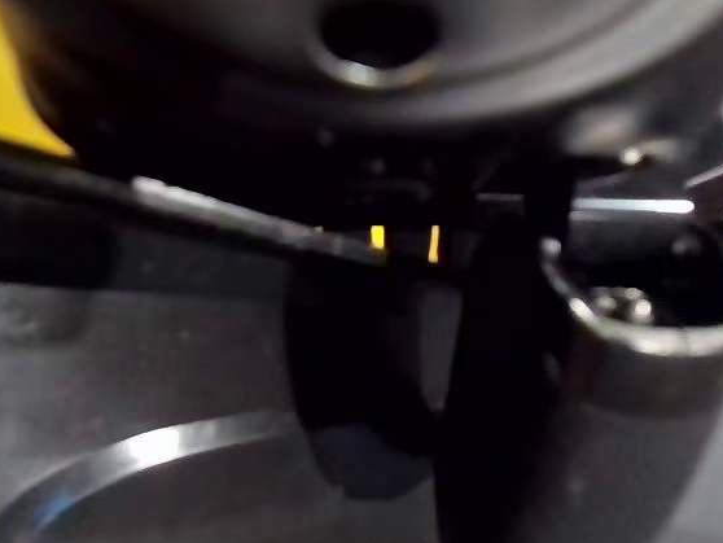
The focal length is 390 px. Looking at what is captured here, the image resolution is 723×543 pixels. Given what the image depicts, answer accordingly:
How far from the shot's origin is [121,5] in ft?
0.144

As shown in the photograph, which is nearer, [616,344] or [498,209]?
[616,344]

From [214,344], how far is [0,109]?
0.286ft

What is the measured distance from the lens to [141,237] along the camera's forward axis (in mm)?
64

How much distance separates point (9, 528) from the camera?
0.067 m

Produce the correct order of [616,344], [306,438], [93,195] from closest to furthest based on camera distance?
[616,344] → [93,195] → [306,438]

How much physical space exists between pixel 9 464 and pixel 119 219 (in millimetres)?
47

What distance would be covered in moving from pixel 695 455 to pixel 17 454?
0.103 metres

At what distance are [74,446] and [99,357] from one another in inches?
0.67

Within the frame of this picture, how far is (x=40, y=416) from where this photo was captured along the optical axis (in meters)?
0.067

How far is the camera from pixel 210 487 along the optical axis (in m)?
0.078

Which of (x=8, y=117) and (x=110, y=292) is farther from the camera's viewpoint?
(x=8, y=117)

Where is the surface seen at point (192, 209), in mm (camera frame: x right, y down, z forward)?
(-27, -10, 66)

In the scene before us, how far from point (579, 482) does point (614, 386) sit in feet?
0.050

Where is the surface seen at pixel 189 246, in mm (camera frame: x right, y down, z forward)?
(-29, -4, 67)

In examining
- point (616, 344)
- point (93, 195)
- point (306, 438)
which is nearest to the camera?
point (616, 344)

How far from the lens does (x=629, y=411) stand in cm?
4.2

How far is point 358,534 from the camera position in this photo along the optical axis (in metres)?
0.097

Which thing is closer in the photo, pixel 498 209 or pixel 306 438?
pixel 498 209

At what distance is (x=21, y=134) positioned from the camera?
0.102 m

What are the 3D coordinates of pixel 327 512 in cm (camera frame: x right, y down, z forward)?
(-0.8, 5.8, 9.1)

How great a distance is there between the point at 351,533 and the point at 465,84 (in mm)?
102

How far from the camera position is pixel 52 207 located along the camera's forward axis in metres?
0.064
